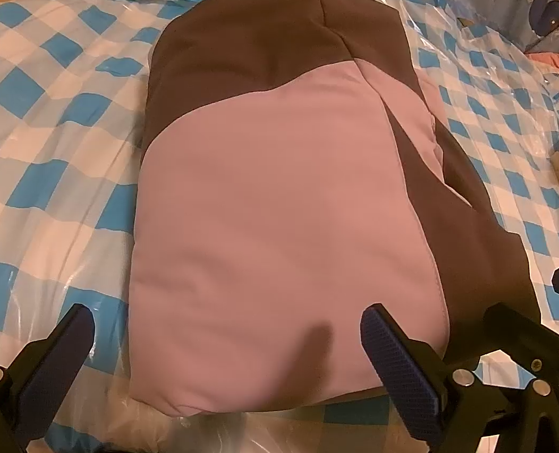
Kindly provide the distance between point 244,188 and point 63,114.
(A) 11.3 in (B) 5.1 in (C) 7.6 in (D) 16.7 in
(A)

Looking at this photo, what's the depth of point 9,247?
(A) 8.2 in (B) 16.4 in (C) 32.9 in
(A)

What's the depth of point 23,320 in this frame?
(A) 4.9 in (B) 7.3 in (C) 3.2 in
(B)

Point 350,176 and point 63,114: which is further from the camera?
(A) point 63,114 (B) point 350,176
(A)

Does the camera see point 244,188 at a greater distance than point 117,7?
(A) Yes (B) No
(B)

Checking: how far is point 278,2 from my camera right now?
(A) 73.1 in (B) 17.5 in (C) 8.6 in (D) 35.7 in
(C)

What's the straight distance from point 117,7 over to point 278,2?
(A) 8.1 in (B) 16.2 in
(B)

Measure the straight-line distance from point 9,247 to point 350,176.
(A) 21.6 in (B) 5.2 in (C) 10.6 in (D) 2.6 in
(C)

